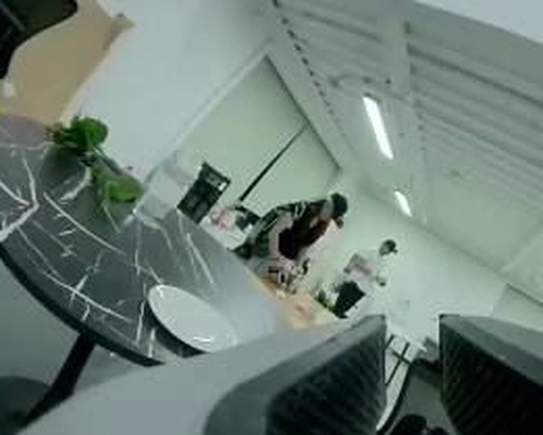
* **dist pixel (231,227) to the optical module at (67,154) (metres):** no optical module in this image
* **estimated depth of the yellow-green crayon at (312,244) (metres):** not in frame
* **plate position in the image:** (186,313)
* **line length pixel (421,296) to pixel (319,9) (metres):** 5.19
